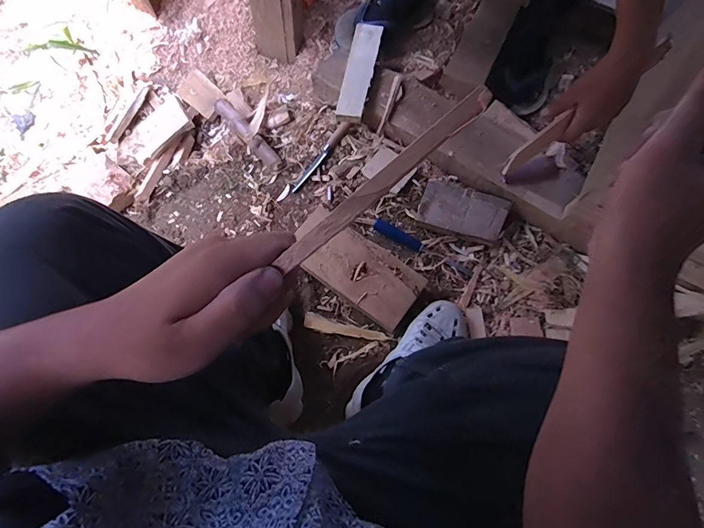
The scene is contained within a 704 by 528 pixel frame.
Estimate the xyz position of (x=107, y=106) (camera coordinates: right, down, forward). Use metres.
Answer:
(-0.719, -0.465, 1.212)

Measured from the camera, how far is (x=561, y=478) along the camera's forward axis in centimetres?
26.4

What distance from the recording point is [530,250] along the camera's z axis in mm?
846

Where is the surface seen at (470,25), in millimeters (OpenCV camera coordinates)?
(284, -573, 992)

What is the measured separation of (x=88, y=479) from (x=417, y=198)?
73.9 cm

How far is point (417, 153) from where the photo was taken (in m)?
0.205

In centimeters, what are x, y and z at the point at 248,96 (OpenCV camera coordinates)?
(-26.8, -43.3, 106.4)

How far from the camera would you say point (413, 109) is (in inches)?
34.65

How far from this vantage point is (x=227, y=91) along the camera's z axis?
1.112m

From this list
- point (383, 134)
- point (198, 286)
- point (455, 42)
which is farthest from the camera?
point (455, 42)

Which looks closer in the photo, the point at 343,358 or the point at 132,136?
the point at 343,358

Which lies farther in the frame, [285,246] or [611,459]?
[611,459]

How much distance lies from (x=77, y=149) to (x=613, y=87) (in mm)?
1350

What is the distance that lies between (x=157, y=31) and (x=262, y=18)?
0.397 m

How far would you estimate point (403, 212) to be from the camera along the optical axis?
0.870 meters

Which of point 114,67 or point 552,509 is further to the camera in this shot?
point 114,67

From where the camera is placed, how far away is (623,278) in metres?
0.256

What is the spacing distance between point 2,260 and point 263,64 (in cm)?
88.2

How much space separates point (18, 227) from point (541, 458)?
1.559 ft

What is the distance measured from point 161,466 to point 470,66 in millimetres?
981

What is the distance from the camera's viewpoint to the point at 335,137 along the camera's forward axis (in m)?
0.900

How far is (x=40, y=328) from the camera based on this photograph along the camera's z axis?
0.253 meters

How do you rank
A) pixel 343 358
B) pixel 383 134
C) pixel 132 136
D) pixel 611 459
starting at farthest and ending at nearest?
pixel 132 136 > pixel 383 134 > pixel 343 358 > pixel 611 459
